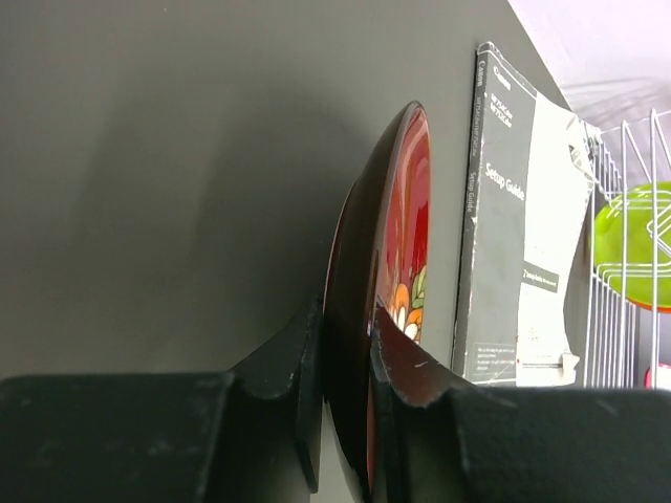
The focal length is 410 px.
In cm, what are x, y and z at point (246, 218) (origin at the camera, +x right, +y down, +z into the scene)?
(-3.7, -1.3, 16.3)

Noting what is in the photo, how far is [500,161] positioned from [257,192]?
0.721 feet

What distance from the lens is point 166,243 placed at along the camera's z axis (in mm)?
140

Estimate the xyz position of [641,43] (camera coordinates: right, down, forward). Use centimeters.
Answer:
(28.0, -19.5, 37.9)

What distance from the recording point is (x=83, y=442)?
0.031 m

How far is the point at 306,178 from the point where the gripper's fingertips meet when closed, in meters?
0.066

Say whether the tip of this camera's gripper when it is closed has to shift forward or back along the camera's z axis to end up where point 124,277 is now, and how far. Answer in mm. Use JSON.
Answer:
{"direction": "back", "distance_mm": 19}

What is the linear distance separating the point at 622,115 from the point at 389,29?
0.401m

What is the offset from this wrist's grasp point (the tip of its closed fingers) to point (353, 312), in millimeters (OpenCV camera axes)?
(2, -4, -45)

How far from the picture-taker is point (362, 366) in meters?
0.099

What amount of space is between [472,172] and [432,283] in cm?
9.1

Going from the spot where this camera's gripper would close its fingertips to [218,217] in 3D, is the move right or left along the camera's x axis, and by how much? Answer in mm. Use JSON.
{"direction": "left", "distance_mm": 47}

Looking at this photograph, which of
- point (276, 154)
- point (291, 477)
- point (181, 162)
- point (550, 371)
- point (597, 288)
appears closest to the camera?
point (291, 477)

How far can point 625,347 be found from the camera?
23.75 inches

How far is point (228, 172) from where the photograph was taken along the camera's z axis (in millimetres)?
158

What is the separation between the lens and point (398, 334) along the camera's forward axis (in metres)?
0.103

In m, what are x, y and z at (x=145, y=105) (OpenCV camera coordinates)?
(-0.065, -0.049, 0.136)

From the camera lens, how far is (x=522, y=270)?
1.113ft

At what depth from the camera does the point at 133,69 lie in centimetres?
13.3

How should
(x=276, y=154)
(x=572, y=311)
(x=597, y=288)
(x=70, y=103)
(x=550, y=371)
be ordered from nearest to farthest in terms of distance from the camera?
1. (x=70, y=103)
2. (x=276, y=154)
3. (x=550, y=371)
4. (x=572, y=311)
5. (x=597, y=288)

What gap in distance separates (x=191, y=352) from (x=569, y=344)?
0.414 meters

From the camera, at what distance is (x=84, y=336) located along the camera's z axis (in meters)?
0.122

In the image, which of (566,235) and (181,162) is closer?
(181,162)

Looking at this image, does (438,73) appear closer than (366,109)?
No

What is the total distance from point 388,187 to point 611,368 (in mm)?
608

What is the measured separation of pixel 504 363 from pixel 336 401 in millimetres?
249
